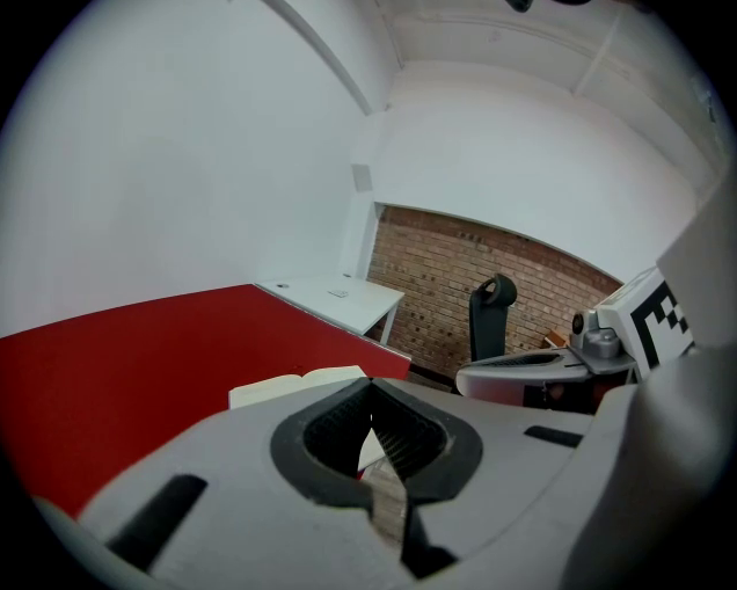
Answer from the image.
Between the spot at pixel <233, 383> and the spot at pixel <320, 224>, the greater distance from the camera belongs to the spot at pixel <320, 224>.
Between the spot at pixel <424, 343> and the spot at pixel <503, 272>, the greater distance from the camera belongs to the spot at pixel <424, 343>.
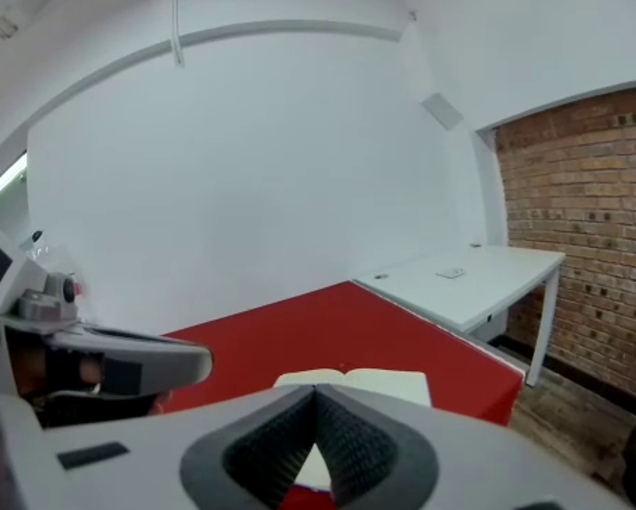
Between the spot at pixel <485, 346> and the spot at pixel <269, 224>, the greater distance from the camera belongs to the spot at pixel <269, 224>.
